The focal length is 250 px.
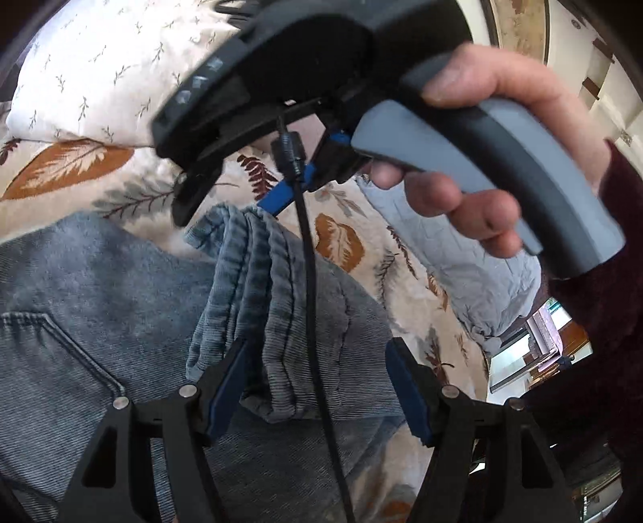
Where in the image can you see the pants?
(277, 305)

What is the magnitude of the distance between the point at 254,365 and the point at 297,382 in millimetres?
24

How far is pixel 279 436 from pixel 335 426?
0.147ft

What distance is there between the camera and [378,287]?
35.9 cm

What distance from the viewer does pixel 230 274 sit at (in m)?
0.13

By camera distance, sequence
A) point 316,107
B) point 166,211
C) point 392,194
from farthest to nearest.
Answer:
point 392,194 → point 166,211 → point 316,107

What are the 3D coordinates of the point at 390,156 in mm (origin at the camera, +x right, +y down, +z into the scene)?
(28, -45, 83)

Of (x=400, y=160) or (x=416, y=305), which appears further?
(x=416, y=305)

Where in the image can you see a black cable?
(309,290)

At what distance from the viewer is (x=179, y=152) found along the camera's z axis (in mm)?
80

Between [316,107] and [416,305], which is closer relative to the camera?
[316,107]

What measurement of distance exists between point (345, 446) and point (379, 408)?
3.9 centimetres

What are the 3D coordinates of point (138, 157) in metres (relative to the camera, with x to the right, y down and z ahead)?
(-0.203, -0.134, 0.201)

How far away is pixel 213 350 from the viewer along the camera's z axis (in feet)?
0.39

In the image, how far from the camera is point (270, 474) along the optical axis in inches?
4.14

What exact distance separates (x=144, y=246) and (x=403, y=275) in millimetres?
416

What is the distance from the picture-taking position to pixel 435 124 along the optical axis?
6.7cm

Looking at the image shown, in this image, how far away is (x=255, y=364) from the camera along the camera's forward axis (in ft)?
0.39

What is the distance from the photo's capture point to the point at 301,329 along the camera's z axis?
0.13m
